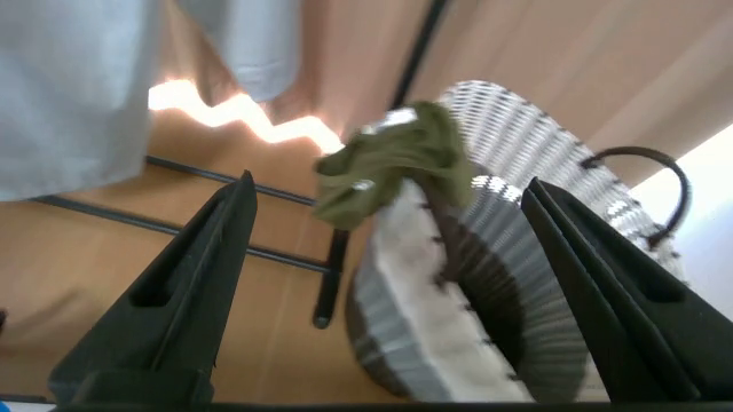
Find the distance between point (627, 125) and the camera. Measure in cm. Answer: 77.5 centimeters
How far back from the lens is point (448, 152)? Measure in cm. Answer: 38.4 centimeters
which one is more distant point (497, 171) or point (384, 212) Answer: point (497, 171)
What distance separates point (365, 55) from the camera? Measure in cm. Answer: 81.5 centimeters
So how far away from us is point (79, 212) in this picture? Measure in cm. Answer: 71.4 centimeters
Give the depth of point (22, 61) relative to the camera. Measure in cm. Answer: 44.4 centimeters
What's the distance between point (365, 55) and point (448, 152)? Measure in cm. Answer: 51.9 centimeters
